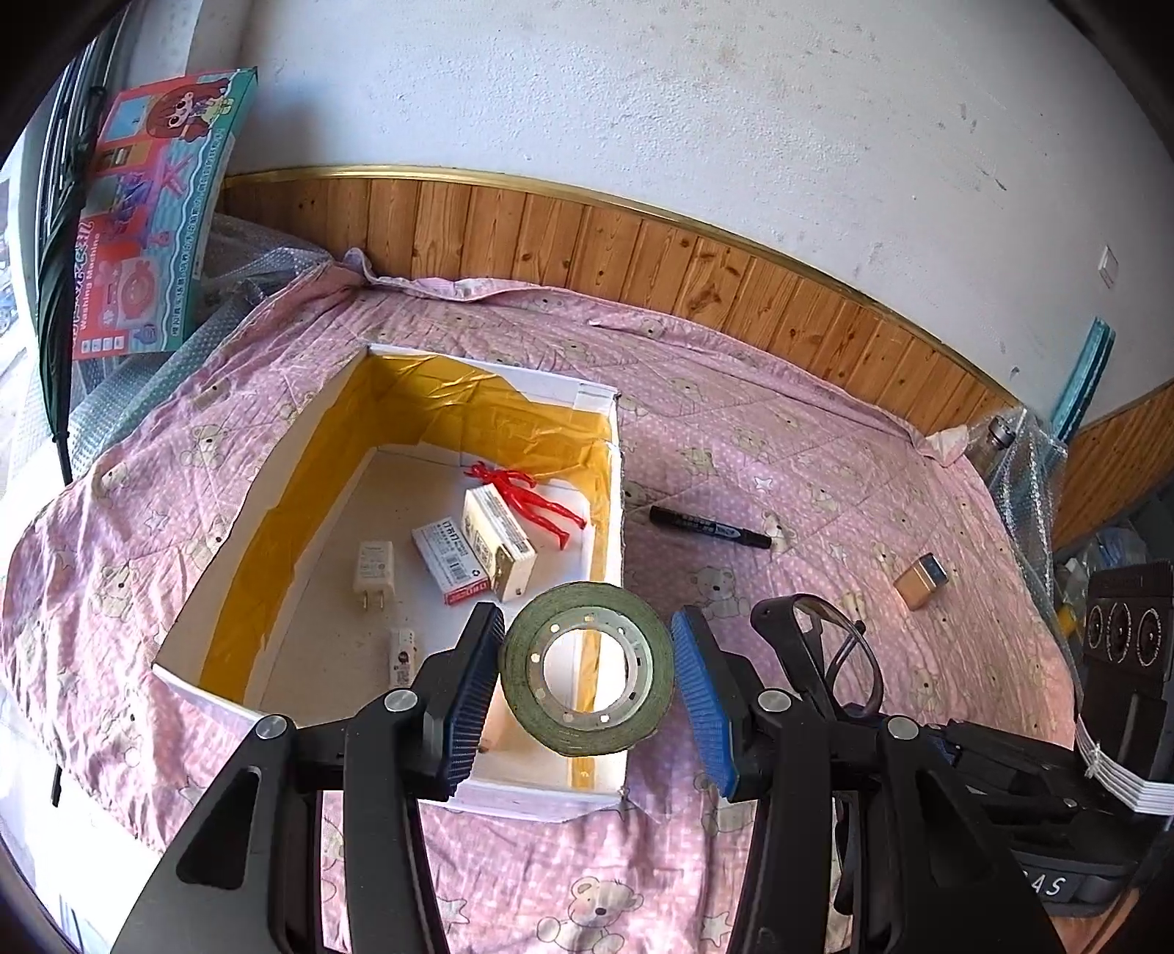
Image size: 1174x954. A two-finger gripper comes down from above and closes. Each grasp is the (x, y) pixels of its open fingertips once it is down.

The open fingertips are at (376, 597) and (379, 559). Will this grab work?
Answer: No

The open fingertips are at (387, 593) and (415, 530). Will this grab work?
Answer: No

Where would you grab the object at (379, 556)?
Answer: [[346, 575], [409, 580]]

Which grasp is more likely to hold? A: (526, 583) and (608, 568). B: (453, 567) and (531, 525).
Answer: B

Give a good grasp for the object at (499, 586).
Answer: [[484, 599], [537, 545]]

